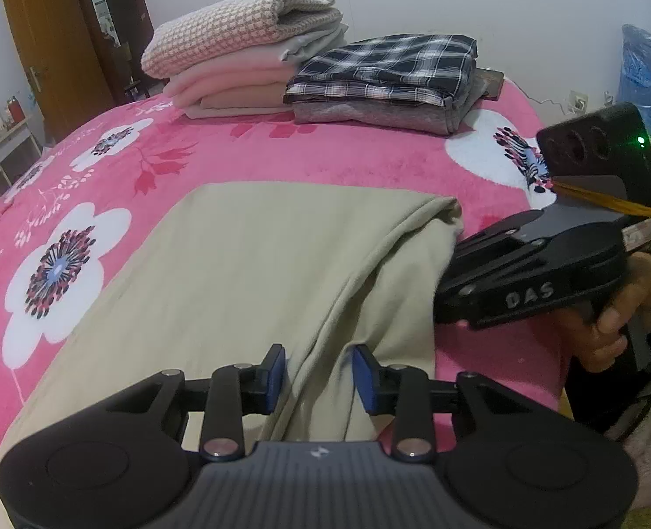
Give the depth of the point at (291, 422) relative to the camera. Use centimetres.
14.6 cm

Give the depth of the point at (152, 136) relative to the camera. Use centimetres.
54.5 cm

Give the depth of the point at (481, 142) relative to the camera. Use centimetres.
32.6 cm

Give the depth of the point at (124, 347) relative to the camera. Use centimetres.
18.9 cm

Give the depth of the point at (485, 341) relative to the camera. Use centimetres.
17.7 cm

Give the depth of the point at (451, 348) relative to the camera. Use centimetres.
17.7 cm

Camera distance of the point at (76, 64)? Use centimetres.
148.6 cm

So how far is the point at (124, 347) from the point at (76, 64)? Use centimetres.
257.8 cm

